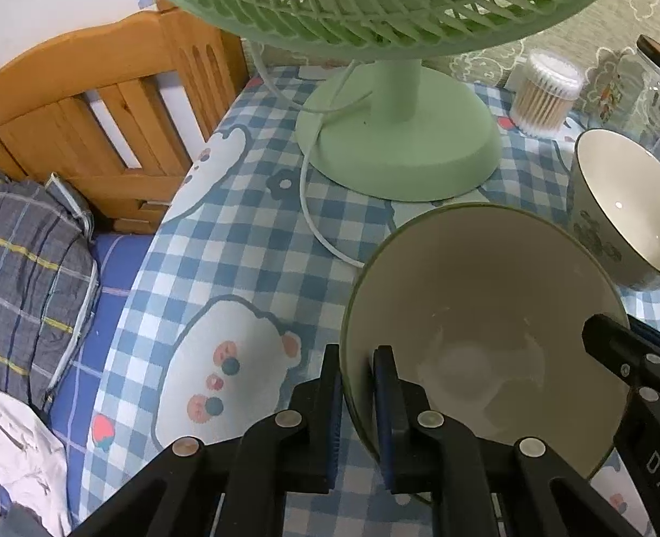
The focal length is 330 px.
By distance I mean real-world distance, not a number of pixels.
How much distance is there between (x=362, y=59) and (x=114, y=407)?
9.68 inches

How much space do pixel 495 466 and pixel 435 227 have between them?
0.10 m

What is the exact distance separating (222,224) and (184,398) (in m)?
0.12

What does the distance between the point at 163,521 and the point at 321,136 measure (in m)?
0.24

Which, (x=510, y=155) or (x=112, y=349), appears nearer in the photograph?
(x=112, y=349)

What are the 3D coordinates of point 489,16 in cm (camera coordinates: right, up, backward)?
(6.3, 10.4, -9.6)

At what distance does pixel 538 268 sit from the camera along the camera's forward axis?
13.3cm

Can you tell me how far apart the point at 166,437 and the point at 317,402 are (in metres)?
0.13

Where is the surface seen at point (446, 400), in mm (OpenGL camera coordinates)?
(52, -60, -137)

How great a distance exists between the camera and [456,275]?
14.3 centimetres

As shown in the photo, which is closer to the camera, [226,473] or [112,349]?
[226,473]

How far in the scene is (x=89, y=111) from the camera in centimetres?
39.5

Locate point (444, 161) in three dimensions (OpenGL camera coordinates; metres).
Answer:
(0.081, 0.076, -0.219)

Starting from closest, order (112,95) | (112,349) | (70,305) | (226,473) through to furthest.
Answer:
(226,473) < (112,349) < (112,95) < (70,305)

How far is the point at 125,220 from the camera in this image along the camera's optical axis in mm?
667

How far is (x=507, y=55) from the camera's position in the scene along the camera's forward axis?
25.5 centimetres

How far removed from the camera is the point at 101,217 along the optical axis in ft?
2.15

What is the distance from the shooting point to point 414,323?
140 mm

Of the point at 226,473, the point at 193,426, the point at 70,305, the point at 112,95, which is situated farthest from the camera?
the point at 70,305

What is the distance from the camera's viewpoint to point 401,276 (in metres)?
0.13

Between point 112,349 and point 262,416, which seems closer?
point 262,416

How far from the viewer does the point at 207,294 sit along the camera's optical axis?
199 mm

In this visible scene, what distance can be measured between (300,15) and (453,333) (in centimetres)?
15.3
